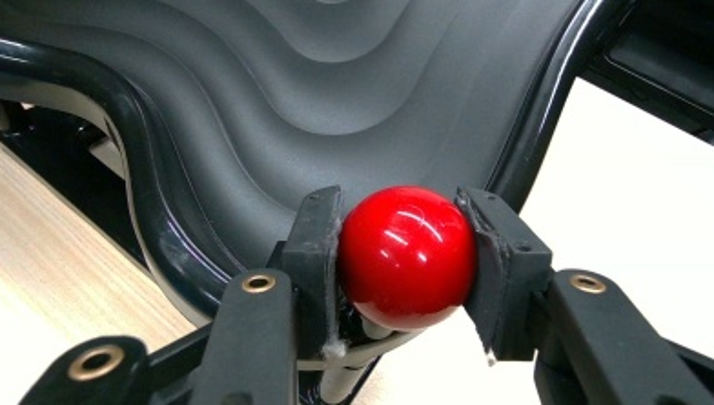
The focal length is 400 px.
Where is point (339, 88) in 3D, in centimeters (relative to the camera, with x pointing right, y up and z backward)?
(-0.7, 4.6, -15.9)

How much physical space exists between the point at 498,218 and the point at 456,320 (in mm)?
165

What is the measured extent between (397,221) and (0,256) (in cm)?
23.4

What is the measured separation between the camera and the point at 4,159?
24.5cm

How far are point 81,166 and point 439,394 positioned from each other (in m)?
0.243

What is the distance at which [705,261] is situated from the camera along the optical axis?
30.2cm

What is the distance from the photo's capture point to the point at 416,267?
0.078 m

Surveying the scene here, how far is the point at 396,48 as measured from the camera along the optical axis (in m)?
0.154

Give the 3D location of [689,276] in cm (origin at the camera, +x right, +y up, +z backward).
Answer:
(24.8, -5.5, -28.9)

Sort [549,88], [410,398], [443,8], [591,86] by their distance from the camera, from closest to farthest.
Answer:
[549,88]
[443,8]
[410,398]
[591,86]

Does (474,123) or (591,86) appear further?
(591,86)

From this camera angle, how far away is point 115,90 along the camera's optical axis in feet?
0.427

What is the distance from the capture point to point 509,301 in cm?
7.2

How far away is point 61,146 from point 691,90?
1.273 metres

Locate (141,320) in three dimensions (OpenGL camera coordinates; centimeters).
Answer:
(-10.9, -5.9, -20.2)

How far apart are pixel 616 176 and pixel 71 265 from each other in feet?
1.347

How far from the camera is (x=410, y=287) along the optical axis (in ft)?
0.256

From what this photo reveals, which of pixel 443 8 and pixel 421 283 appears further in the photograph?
pixel 443 8

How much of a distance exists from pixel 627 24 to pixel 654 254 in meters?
1.033

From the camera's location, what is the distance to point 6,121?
0.241 metres

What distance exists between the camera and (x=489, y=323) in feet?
0.254

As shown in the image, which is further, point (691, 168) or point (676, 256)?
point (691, 168)

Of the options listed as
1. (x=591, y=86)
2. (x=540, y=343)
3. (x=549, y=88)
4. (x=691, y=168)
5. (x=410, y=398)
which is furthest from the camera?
(x=591, y=86)
